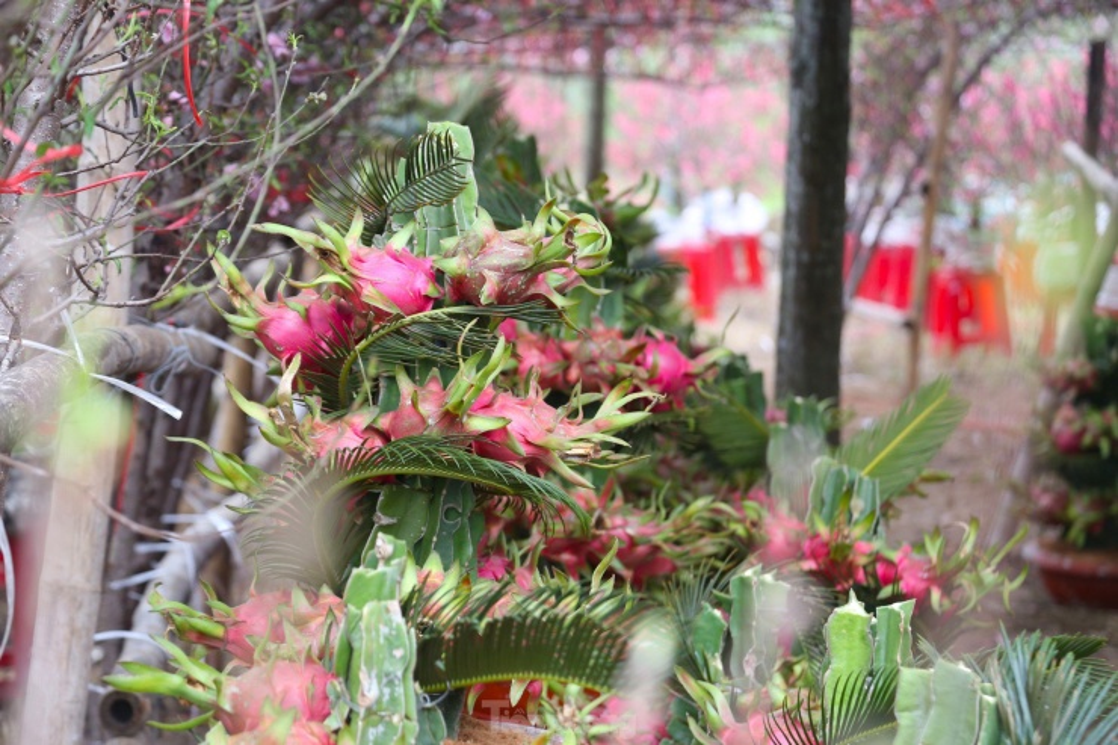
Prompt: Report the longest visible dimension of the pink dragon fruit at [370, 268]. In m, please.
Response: 0.21

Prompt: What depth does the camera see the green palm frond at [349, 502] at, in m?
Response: 2.03

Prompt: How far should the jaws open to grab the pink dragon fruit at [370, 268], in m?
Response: 0.10

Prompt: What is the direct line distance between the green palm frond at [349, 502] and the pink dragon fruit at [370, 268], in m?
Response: 0.25

